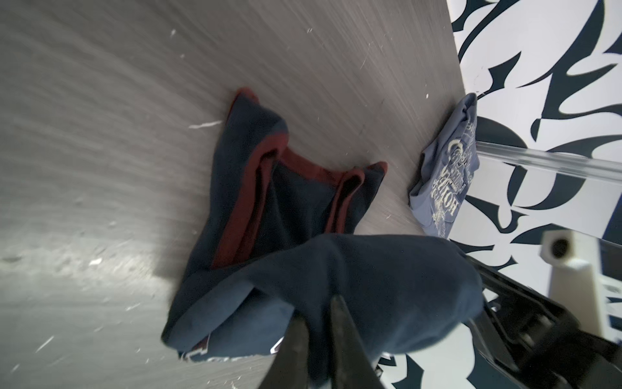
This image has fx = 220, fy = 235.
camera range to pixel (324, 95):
0.234 meters
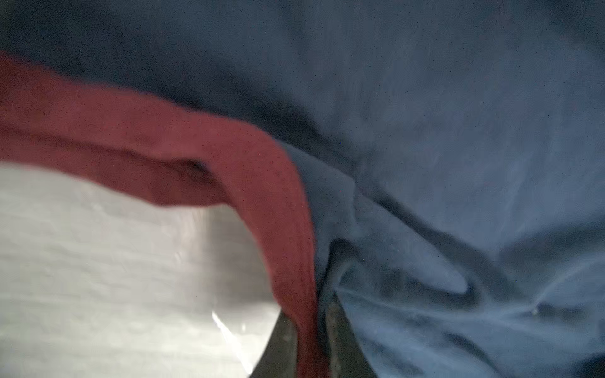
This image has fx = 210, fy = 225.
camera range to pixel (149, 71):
0.068 meters
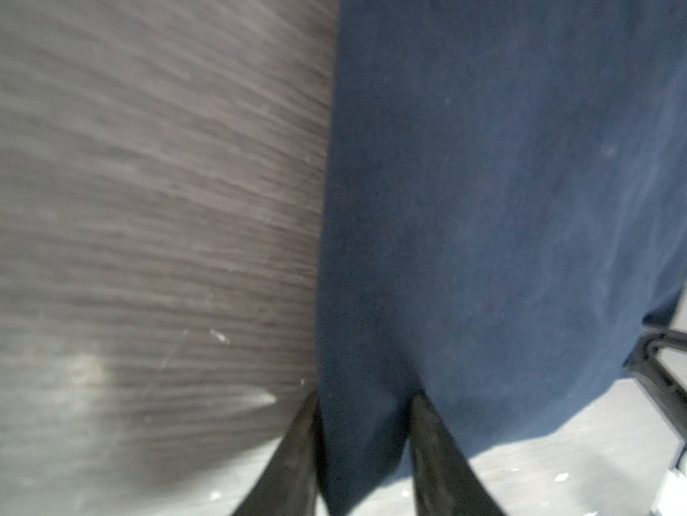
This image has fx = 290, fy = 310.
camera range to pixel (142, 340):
0.072 meters
